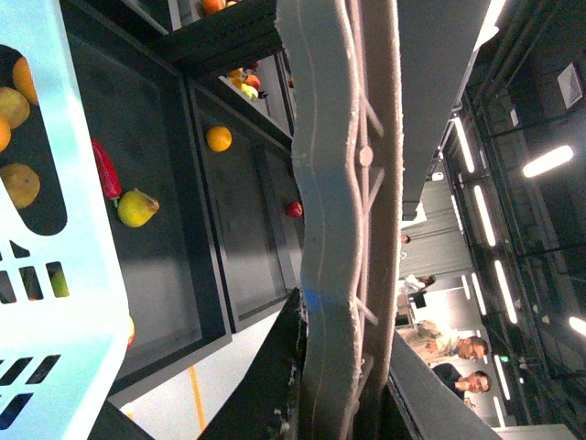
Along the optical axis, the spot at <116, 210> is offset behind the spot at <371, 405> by 25 inches.
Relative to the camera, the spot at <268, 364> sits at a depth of 3 inches.
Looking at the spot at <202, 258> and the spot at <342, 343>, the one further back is the spot at <202, 258>.
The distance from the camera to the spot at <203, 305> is 35 inches.
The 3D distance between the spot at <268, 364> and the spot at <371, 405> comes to 1 inch.
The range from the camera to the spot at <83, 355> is 9 inches.
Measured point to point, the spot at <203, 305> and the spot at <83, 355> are 27 inches apart.
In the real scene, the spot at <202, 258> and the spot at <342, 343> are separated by 34 inches, point to point.
